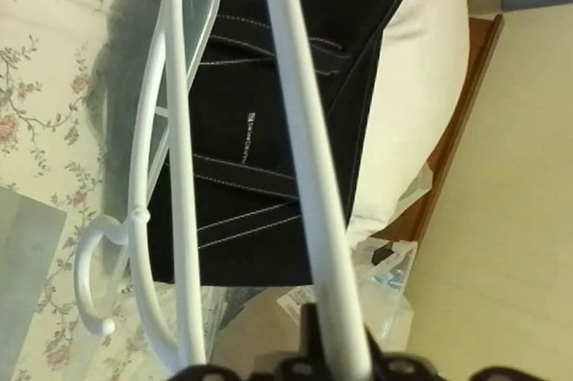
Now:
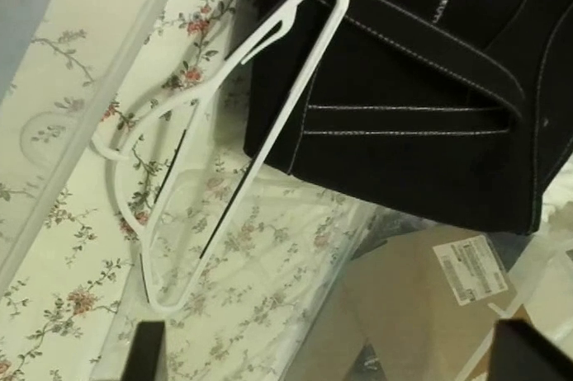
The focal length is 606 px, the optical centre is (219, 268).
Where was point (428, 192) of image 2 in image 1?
[269, 268]
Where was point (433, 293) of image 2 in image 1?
[288, 336]
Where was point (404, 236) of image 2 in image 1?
[254, 298]
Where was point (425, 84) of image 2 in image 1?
[247, 199]
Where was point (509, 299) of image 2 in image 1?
hidden
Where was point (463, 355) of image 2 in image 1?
hidden
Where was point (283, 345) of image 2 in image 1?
out of view
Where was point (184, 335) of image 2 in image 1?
out of view
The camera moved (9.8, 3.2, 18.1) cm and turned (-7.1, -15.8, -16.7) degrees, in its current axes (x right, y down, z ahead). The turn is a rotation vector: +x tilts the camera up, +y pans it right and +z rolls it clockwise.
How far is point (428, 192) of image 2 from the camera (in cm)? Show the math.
In image 1: (269, 268)
Lens distortion: small
Without the rotation = (269, 268) rotated by (7.1, 15.8, 16.7) degrees = (453, 232)
Disparity in y = 232 - 192 = 40 px
Pixels from centre = 232 - 268 = -36 px
Depth = (focal length * move down - pixels from centre * move ahead) / disparity = (606 * 3.2 - (-36) * 18.1) / 40 = (1939.2 - (-651.6)) / 40 = 2590.8 / 40 = 64.8 cm
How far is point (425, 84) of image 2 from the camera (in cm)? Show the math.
In image 1: (247, 199)
Lens distortion: small
Without the rotation = (247, 199) rotated by (7.1, 15.8, 16.7) degrees = (454, 153)
Disparity in y = 153 - 84 = 69 px
Pixels from centre = 153 - 268 = -115 px
Depth = (focal length * move down - pixels from centre * move ahead) / disparity = (606 * 3.2 - (-115) * 18.1) / 69 = (1939.2 - (-2081.5)) / 69 = 4020.7 / 69 = 58.3 cm
